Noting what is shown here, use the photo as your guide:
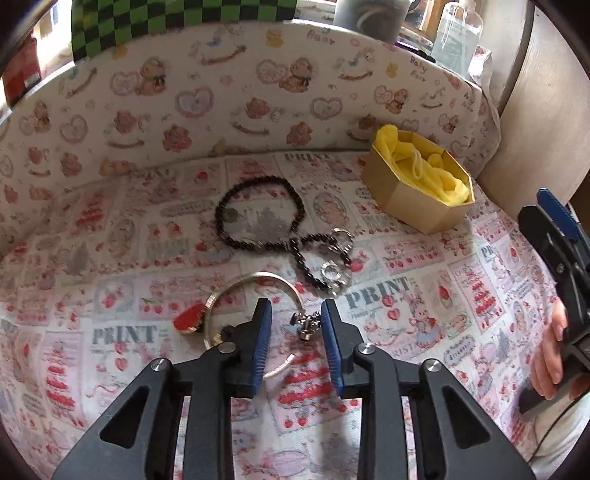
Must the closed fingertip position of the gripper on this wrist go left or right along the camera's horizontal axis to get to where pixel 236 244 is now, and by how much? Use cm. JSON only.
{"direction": "left", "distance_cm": 3.9}

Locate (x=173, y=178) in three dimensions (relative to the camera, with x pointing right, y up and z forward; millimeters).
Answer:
(-117, 66, 191)

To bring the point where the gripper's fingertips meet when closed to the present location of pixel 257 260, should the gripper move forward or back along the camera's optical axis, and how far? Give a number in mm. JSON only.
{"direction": "forward", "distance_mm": 21}

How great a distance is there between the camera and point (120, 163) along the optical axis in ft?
0.574

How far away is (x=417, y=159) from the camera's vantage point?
0.208 metres

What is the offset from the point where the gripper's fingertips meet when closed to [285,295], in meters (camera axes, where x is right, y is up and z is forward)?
(-0.005, 0.004, 0.009)

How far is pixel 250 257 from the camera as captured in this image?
152 millimetres

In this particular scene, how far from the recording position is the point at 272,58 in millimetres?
145

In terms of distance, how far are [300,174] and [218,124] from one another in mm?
97

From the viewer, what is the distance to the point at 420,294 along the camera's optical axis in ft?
0.491

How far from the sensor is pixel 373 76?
179 millimetres

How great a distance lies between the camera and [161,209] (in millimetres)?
164

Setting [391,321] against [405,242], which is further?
[405,242]

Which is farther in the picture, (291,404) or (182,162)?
(182,162)

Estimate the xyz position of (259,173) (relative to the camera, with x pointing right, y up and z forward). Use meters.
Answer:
(-0.032, 0.069, 0.204)

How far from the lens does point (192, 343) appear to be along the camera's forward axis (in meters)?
0.112

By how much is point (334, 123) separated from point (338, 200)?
10.2cm

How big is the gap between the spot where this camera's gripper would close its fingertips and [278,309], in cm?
1.0

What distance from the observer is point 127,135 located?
0.155 metres

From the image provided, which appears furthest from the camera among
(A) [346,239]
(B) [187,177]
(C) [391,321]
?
(B) [187,177]

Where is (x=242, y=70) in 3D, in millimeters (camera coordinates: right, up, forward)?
(-44, 152, 149)

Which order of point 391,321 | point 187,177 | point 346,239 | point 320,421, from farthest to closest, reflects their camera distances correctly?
point 187,177
point 346,239
point 391,321
point 320,421

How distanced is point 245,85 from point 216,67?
33 millimetres

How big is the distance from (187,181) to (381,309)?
0.195 meters

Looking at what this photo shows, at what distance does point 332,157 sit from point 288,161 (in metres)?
0.053

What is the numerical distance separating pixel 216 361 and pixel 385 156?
202mm

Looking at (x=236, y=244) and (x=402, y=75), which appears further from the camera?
(x=402, y=75)
